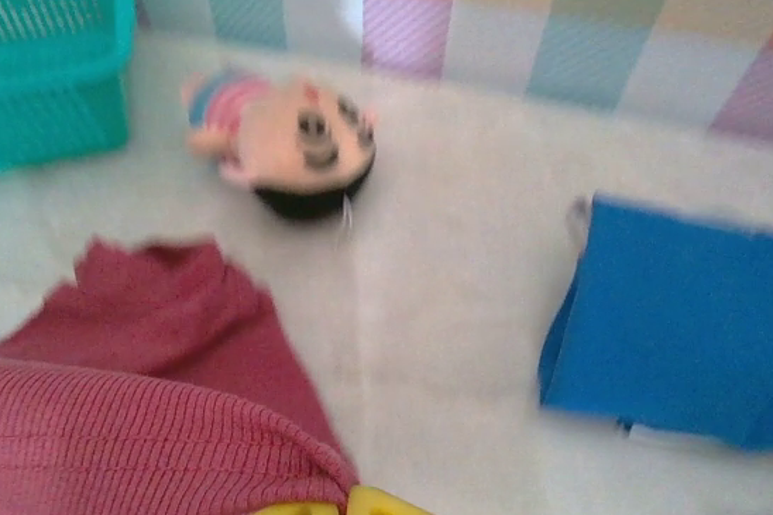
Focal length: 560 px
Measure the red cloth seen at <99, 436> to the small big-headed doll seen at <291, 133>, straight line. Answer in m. 0.350
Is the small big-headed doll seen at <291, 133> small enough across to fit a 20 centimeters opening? yes
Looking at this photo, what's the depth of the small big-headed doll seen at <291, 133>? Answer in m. 0.411
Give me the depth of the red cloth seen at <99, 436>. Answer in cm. 9.6
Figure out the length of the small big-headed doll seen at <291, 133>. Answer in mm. 167
